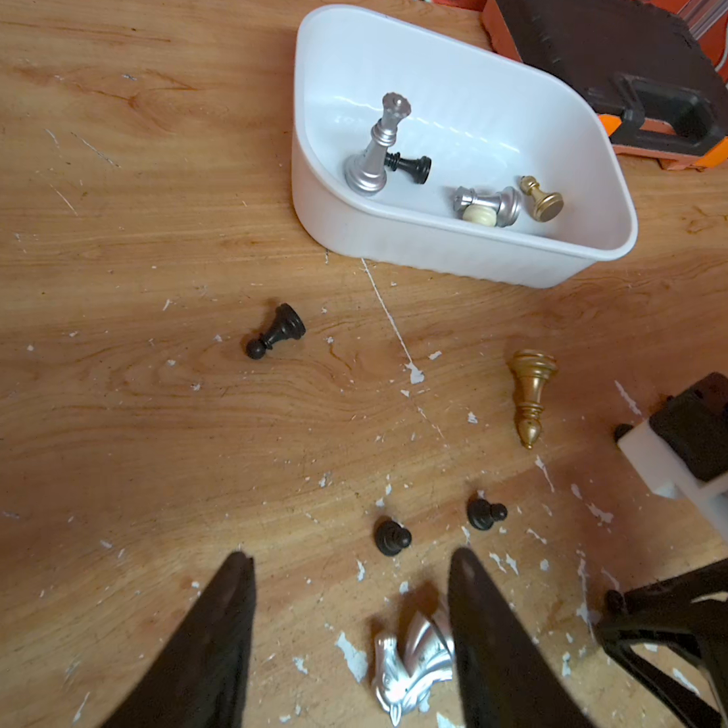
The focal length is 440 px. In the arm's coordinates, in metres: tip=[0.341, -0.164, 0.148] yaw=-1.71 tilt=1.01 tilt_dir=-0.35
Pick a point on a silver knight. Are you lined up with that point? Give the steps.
Silver knight: at (415, 656)
Going straight down, the gripper lands at: (258, 575)
Error right in the picture ≈ 0.072 m
Error up in the picture ≈ -0.030 m
Picture right, in the arm's axes = (cos(yaw), sin(yaw)) = (cos(-1.71), sin(-1.71)) = (-0.139, -0.990)
Picture up, in the arm's axes = (-sin(yaw), cos(yaw)) = (0.990, -0.139)
Move = error right × picture right + error up × picture up = 0.072 × (-0.139, -0.990) + (-0.030) × (0.990, -0.139) = (-0.040, -0.067) m
Goal = tip + move = (0.341, -0.164) + (-0.040, -0.067) = (0.301, -0.231) m
Length of the move = √((-0.040)² + (-0.067)²) = 0.078 m
Lined up (within 0.02 m)? 0.078 ≥ 0.02, so no
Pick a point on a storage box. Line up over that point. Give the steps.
Storage box: at (449, 256)
Going straight down, the gripper lands at: (258, 575)
Error right in the picture ≈ 0.101 m
Error up in the picture ≈ 0.169 m
Picture right, in the arm's axes = (cos(yaw), sin(yaw)) = (cos(-1.71), sin(-1.71)) = (-0.139, -0.990)
Picture up, in the arm's axes = (-sin(yaw), cos(yaw)) = (0.990, -0.139)
Move = error right × picture right + error up × picture up = 0.101 × (-0.139, -0.990) + 0.169 × (0.990, -0.139) = (0.153, -0.123) m
Goal = tip + move = (0.341, -0.164) + (0.153, -0.123) = (0.494, -0.287) m
Length of the move = √(0.153² + (-0.123)²) = 0.196 m
Lined up before the move (within 0.02 m)? 0.196 ≥ 0.02, so no
